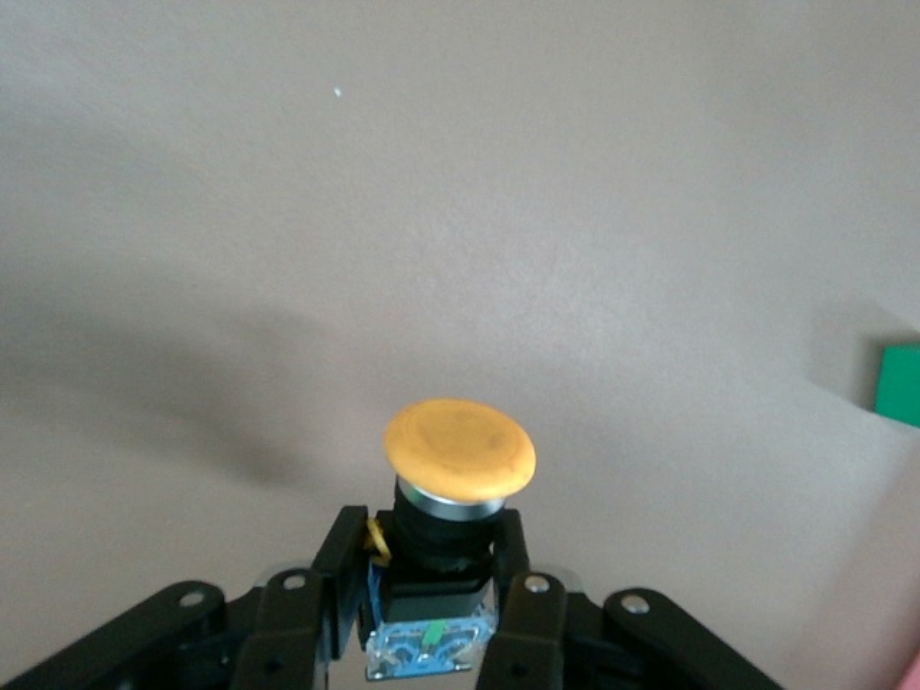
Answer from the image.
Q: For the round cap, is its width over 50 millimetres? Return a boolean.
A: false
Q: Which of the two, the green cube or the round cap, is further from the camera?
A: the green cube
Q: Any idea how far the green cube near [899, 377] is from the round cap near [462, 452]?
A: 374 millimetres
